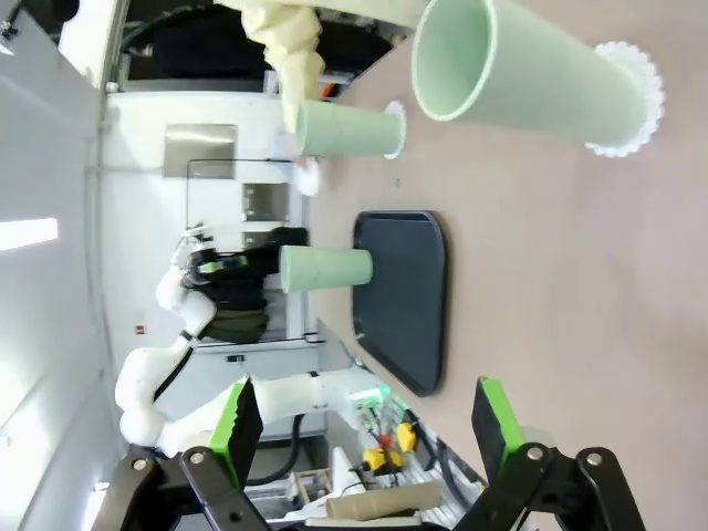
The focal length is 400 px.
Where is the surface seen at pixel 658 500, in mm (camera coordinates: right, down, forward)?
(230, 170, 208)

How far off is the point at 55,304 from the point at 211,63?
7.318 ft

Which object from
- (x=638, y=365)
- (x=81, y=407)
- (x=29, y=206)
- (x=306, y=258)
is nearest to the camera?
(x=638, y=365)

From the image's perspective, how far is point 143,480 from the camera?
85 mm

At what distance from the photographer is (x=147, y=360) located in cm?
99.3

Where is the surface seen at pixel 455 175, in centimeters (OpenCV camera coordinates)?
(12.2, -12.8, 47.7)

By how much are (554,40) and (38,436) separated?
126.49 inches

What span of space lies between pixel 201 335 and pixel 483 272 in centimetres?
94.9

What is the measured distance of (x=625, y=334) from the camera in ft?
0.850

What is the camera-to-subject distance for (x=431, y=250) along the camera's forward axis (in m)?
0.534

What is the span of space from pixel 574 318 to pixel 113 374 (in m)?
4.715

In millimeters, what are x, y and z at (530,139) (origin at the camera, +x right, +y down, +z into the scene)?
(167, -134, 347)

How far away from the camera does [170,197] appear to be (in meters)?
3.866

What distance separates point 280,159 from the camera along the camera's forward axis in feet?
13.785

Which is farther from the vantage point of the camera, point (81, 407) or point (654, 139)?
point (81, 407)

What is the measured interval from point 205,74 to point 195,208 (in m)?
2.034

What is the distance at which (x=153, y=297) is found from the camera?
12.974ft

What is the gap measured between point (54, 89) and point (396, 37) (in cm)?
256.2

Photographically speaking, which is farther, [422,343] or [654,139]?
[422,343]

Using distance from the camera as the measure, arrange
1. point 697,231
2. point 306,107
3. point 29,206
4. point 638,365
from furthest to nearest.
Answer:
point 29,206 > point 306,107 > point 638,365 > point 697,231

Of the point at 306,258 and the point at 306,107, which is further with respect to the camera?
the point at 306,258

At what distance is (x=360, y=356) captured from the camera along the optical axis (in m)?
0.829

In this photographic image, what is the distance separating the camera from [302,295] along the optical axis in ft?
15.014
